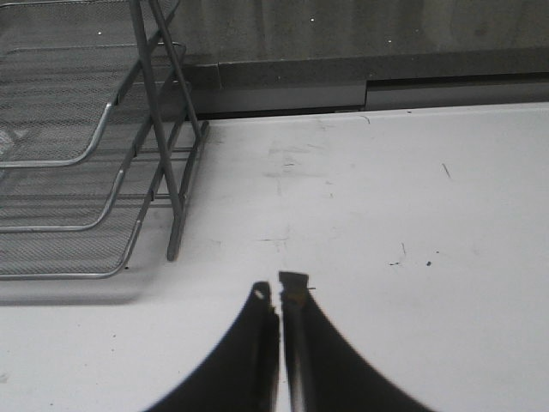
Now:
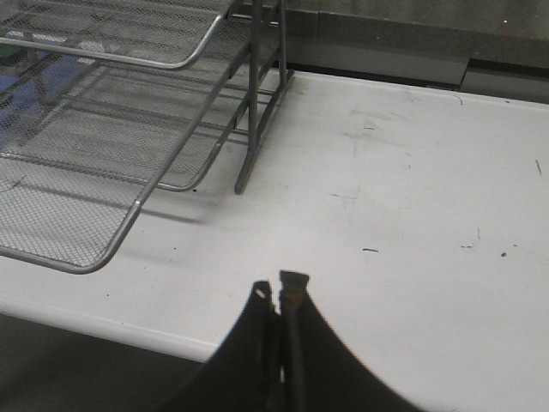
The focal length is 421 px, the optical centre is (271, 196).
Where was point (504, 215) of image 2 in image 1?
[424, 224]
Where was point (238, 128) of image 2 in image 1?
[160, 193]
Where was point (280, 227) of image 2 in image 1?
[219, 285]
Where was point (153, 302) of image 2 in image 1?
[99, 401]
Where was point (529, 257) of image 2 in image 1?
[452, 260]
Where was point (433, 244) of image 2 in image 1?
[365, 268]
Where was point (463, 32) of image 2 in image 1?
[354, 59]
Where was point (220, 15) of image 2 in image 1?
[110, 102]
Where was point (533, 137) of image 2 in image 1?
[437, 142]
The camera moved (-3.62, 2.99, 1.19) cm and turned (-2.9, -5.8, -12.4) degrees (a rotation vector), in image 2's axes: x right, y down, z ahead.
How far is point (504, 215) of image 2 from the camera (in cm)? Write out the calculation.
Match in image 1: (424, 224)
Lens distortion: small
With the camera's turn undone = (424, 224) rotated by (2.9, 5.8, 12.4) degrees = (465, 242)
Parallax in x = 465 - 504 = -39 px
Pixels from centre = 465 - 271 = 194 px
Depth = (focal length * move right - pixels from centre * move ahead) / parallax = (421 * (-3.62) - 194 * 1.19) / (-39) = (-1524.02 - 230.86) / (-39) = -1754.88 / (-39) = 45.0 cm
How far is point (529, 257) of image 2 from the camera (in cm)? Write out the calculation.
Match in image 1: (452, 260)
Lens distortion: small
With the camera's turn undone = (452, 260) rotated by (2.9, 5.8, 12.4) degrees = (486, 285)
Parallax in x = 486 - 529 = -43 px
Pixels from centre = 486 - 271 = 215 px
Depth = (focal length * move right - pixels from centre * move ahead) / parallax = (421 * (-3.62) - 215 * 1.19) / (-43) = (-1524.02 - 255.85) / (-43) = -1779.87 / (-43) = 41.4 cm
